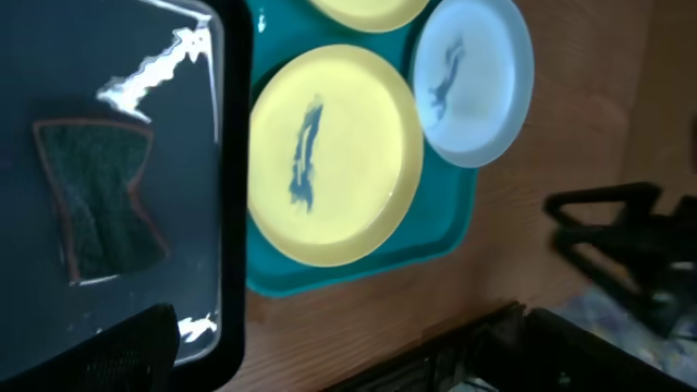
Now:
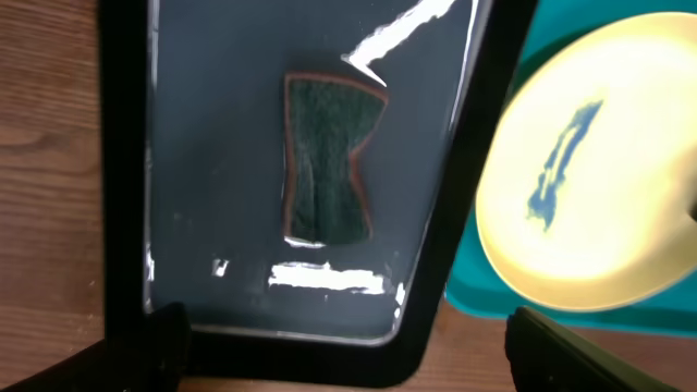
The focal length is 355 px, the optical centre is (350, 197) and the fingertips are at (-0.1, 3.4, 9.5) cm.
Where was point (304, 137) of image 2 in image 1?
[71, 179]
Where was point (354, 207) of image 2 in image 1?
[143, 232]
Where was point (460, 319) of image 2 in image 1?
[275, 304]
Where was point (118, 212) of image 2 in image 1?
out of view
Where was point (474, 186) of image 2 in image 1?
[245, 187]
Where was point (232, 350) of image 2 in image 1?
out of view
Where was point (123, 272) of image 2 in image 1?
out of view
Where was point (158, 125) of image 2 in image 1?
out of view
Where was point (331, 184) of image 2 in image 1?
[113, 217]
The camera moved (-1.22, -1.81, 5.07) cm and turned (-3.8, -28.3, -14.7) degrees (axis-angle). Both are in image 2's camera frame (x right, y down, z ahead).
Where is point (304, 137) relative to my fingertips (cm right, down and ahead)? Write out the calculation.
In image 1: (71, 179)
Lens distortion: small
With the camera's turn undone = (71, 179) rotated by (3.8, 28.3, 14.7) degrees = (299, 124)
Parallax in y = 124 - 137 = -13 px
Pixels from centre = 124 - 197 = -73 px
Depth = (focal length × move down - pixels from centre × move ahead) / parallax = (355 × (-1.81) - (-73) × 5.07) / (-13) = (-642.55 - (-370.11)) / (-13) = -272.44 / (-13) = 21.0 cm
Right of the camera = (x - centre x) × depth / focal length = (304 - 350) × 21.0 / 355 = -2.7 cm
Down from the camera = (y - centre y) × depth / focal length = (137 - 197) × 21.0 / 355 = -3.5 cm
From the fingertips = (right, down, depth) - fingertips = (-2.7, -3.5, 21.0) - (-0.1, 3.4, 9.5) = (-2.6, -6.9, 11.5) cm
Between the fingers? no
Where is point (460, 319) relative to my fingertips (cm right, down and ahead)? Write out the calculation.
In image 1: (275, 304)
Lens distortion: small
With the camera's turn undone = (275, 304) rotated by (3.8, 28.3, 14.7) degrees = (430, 279)
Parallax in y = 279 - 319 = -40 px
Pixels from centre = 279 - 197 = 82 px
Depth = (focal length × move down - pixels from centre × move ahead) / parallax = (355 × (-1.81) - 82 × 5.07) / (-40) = (-642.55 - 415.74) / (-40) = -1058.29 / (-40) = 26.5 cm
Right of the camera = (x - centre x) × depth / focal length = (460 - 350) × 26.5 / 355 = 8.2 cm
Down from the camera = (y - centre y) × depth / focal length = (319 - 197) × 26.5 / 355 = 9.1 cm
From the fingertips = (right, down, depth) - fingertips = (8.2, 9.1, 26.5) - (-0.1, 3.4, 9.5) = (8.3, 5.7, 17.0) cm
Between the fingers? no
